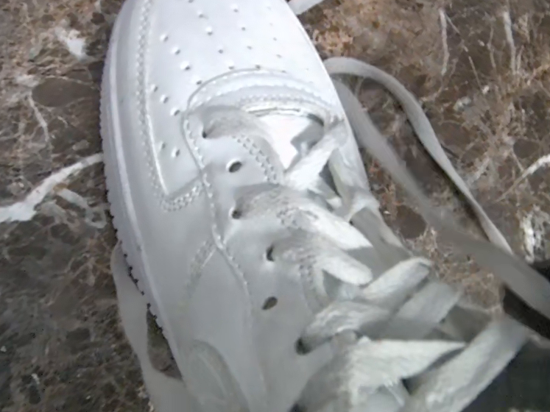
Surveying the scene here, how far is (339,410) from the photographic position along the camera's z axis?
3.32 inches

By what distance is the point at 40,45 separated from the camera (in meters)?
0.204

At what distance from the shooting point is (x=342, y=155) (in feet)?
0.490

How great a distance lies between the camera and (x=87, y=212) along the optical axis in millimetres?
191

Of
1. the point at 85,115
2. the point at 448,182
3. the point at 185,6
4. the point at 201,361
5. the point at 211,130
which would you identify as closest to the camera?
the point at 201,361

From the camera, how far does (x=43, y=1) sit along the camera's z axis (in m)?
0.210

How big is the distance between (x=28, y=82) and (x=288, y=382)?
161mm

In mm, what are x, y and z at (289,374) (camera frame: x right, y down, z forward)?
(3, 32, 99)

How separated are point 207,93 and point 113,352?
9.4 centimetres

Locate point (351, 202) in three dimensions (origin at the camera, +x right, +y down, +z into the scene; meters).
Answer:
(0.021, -0.001, 0.137)

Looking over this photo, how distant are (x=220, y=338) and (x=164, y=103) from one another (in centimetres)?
7.5

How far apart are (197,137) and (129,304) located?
7.1 cm

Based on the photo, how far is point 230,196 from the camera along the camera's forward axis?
134mm

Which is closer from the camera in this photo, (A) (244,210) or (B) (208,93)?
(A) (244,210)

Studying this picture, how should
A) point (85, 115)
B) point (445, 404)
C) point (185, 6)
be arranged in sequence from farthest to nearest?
1. point (85, 115)
2. point (185, 6)
3. point (445, 404)

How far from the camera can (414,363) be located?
0.315 feet

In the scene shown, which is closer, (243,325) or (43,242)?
(243,325)

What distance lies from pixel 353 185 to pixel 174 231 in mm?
52

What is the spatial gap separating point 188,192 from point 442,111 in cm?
18.4

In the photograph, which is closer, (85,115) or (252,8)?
(252,8)

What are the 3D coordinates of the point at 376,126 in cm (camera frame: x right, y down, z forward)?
(5.1, -3.7, 25.6)

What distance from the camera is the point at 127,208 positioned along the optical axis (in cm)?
15.7

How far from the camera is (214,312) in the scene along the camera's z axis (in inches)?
4.77
